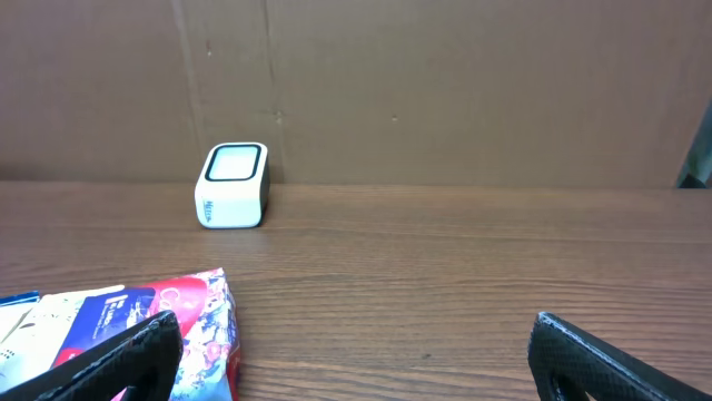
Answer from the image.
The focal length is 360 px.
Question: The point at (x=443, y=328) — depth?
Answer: 13.2 inches

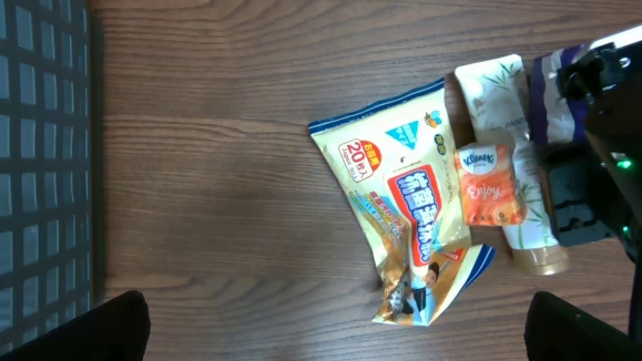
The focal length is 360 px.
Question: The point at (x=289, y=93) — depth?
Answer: 14.2 inches

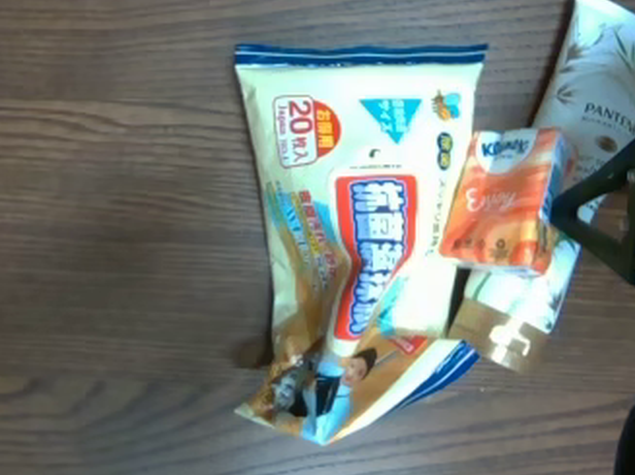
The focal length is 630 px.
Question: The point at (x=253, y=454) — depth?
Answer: 14.7 inches

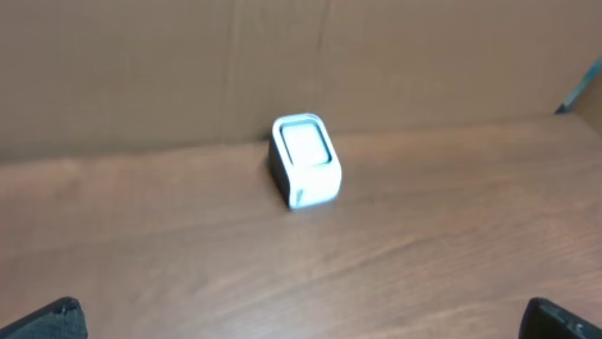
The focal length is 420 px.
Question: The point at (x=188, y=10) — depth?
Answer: 21.4 inches

